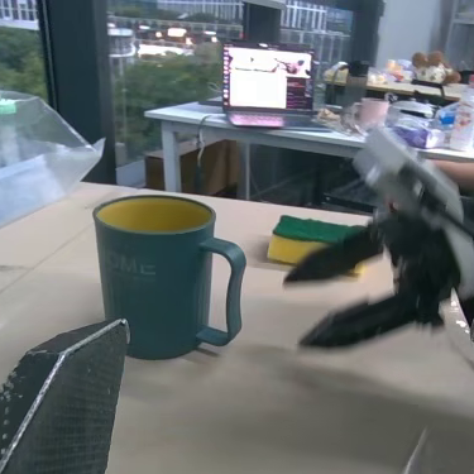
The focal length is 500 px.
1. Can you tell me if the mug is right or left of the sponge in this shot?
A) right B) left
B)
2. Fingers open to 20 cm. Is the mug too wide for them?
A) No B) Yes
A)
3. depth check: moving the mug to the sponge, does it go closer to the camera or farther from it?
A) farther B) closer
A)
